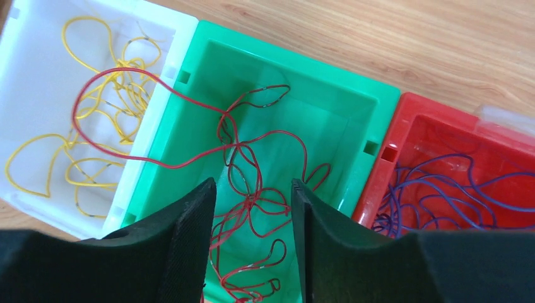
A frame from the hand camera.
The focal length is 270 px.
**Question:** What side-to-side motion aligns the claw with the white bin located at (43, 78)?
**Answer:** Left by 156 mm

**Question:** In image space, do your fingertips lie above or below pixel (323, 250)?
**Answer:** Above

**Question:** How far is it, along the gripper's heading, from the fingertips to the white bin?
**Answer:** 85 mm

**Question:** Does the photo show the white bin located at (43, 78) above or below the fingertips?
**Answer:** Above

